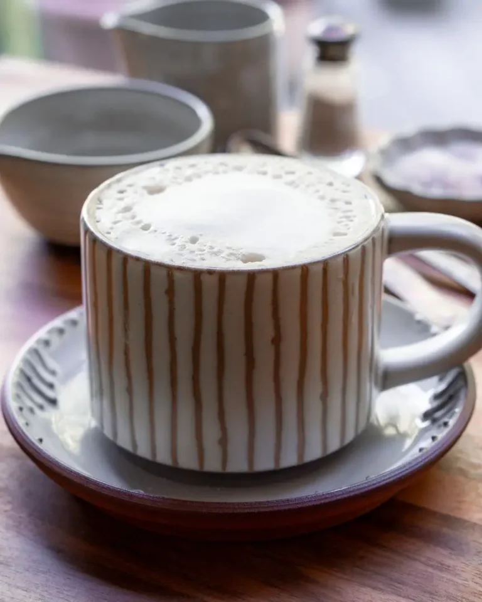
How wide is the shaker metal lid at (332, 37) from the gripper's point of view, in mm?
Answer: Approx. 23 mm.
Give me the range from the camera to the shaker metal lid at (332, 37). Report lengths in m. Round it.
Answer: Approx. 0.61 m.
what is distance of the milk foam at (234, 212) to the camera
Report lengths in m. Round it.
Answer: Approx. 0.39 m.
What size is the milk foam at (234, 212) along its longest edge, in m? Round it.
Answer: Approx. 0.09 m.
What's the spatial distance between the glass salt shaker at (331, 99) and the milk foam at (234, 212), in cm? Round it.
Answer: Approx. 26 cm.
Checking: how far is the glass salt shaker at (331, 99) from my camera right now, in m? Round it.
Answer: Approx. 0.63 m.
